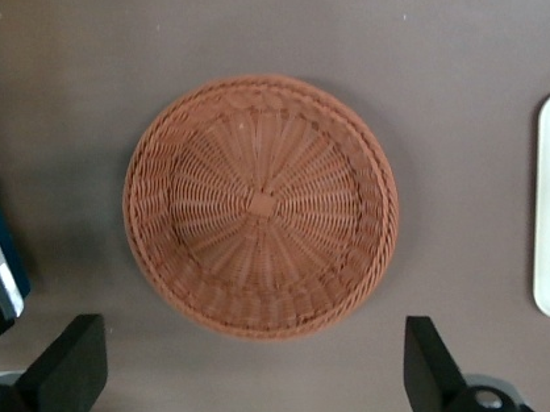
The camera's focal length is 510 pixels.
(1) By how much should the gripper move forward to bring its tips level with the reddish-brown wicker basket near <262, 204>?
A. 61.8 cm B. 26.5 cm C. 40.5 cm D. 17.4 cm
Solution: C
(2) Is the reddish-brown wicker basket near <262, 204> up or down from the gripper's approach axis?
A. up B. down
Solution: B
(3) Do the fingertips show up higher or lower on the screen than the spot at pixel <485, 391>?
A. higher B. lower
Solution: A
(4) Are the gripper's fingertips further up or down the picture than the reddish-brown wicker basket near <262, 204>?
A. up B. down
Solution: B
